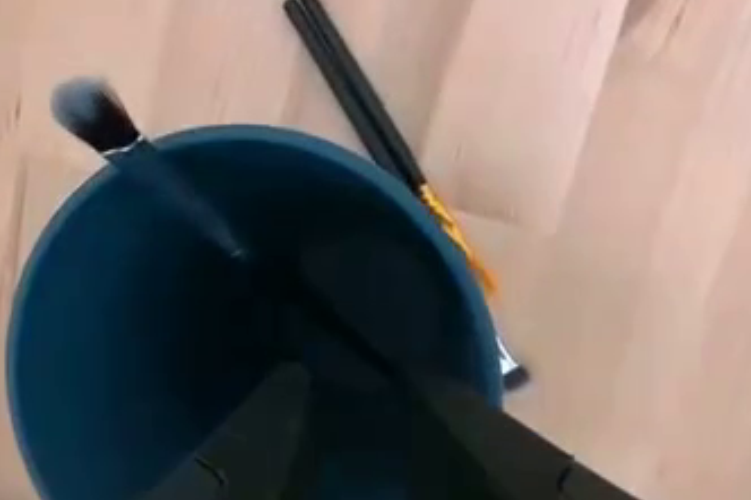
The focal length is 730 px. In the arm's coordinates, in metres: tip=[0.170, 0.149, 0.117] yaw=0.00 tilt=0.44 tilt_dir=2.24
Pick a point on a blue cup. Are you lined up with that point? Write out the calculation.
Blue cup: at (89, 392)
Going straight down, the gripper lands at: (442, 371)
Gap right in the image ≈ -0.052 m
Gap up in the image ≈ 0.005 m (measured parallel to the ground, though from here the point appears below the landing spot)
Image right, in the arm's axes = (cos(yaw), sin(yaw)) = (cos(0.00), sin(0.00)) = (1.000, 0.000)
Image up, in the arm's axes = (-sin(yaw), cos(yaw)) = (0.000, 1.000)
Move = gap right * image right + gap up * image up = -0.052 * (1.000, 0.000) + 0.005 * (0.000, 1.000) = (-0.052, 0.005) m
New position = tip + move = (0.170, 0.149) + (-0.052, 0.005) = (0.118, 0.154) m
Distance to move = sqrt((-0.052)^2 + 0.005^2) = 0.052 m
Lined up (within 0.02 m)? 0.052 >= 0.02, so no
